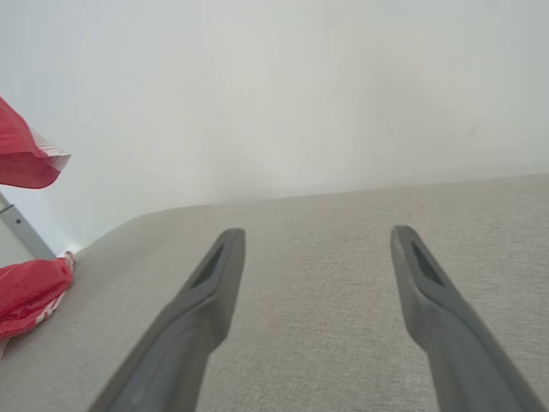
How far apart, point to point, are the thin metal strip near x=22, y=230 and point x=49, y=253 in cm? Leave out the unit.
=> 10.5
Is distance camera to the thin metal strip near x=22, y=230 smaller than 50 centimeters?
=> nope
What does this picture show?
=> It shows a gripper's two open fingers over a bare beige-grey surface, with red and white fabric at the left edge and a pale wall behind.
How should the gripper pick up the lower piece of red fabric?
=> Pinch a raised fold of the fabric between the fingers and lift it slowly.
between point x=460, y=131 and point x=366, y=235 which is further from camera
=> point x=460, y=131
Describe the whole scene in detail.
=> Two dark grey gripper fingers reach in from the bottom over a plain, greyish-beige surface with a pale wall behind it. At the left edge, red fabric with white parts shows in two places, one above the other. A grey strip runs diagonally between them, and the rest of the surface is empty.
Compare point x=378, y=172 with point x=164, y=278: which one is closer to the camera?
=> point x=164, y=278
